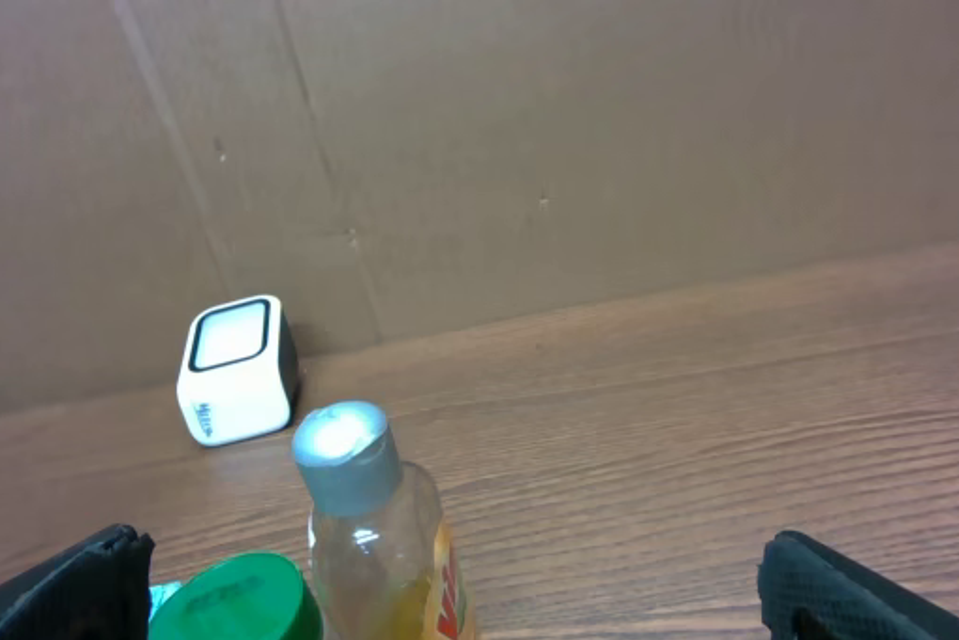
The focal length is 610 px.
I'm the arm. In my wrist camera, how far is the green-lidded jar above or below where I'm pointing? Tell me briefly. Target offset 12.8 cm down.
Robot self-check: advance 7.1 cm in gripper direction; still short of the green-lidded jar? yes
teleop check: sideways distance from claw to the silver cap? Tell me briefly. 3.8 cm to the left, more or less.
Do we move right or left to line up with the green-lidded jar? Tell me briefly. Looks like left.
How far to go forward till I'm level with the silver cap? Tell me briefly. Roughly 8.0 cm ahead of the tips.
